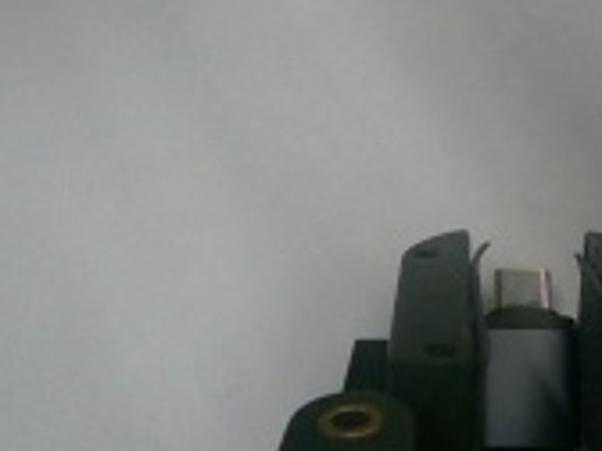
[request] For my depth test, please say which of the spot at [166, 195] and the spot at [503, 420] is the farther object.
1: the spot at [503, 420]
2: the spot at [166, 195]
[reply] 2: the spot at [166, 195]
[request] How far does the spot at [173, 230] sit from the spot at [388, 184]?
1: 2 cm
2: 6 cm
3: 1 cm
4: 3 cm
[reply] 4: 3 cm
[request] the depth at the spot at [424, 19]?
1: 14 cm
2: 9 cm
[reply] 1: 14 cm
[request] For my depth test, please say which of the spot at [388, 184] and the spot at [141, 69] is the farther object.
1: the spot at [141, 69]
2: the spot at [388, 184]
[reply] 1: the spot at [141, 69]
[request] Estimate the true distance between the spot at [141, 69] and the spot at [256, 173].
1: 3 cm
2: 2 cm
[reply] 1: 3 cm
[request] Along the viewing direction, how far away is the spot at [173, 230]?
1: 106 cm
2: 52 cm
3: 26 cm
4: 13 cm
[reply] 4: 13 cm
